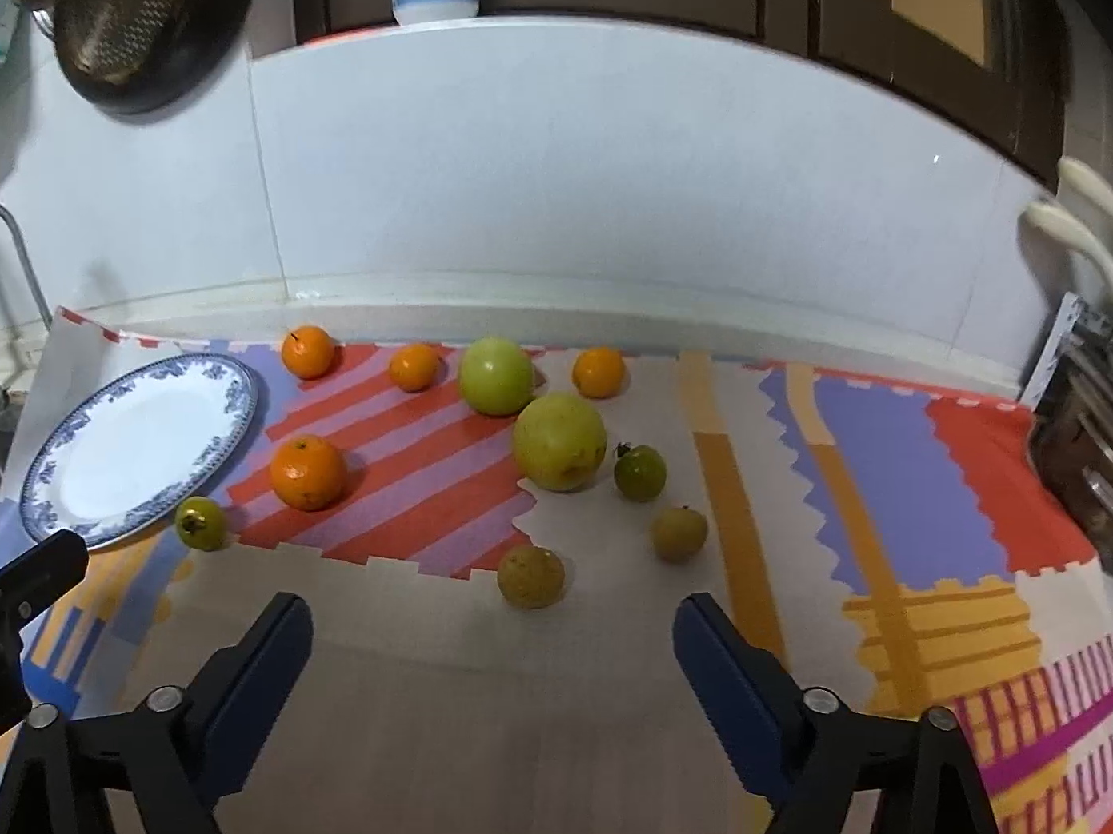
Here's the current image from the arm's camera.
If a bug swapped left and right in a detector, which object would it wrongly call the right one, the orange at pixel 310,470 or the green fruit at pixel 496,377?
the orange
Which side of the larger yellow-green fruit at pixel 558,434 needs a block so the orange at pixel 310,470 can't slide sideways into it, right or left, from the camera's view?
left
